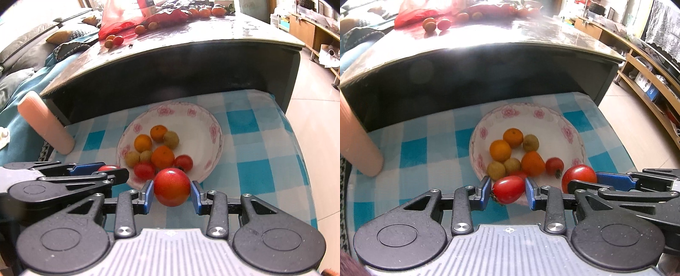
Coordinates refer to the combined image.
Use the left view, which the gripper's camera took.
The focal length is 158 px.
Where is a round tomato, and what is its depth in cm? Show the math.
Pixel: (171, 187)
Endpoints: (171, 167), (172, 207)
Apparent size = sqrt((172 - 171)**2 + (207 - 167)**2) = 40 px
Physical size ~ 3.7 cm
Depth = focal length * physical size / apparent size = 158 * 3.7 / 40 = 14.6 cm
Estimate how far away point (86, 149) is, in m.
0.346
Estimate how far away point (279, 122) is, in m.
0.250
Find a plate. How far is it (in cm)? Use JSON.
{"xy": [214, 129], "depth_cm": 25.1}
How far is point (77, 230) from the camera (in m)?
0.050
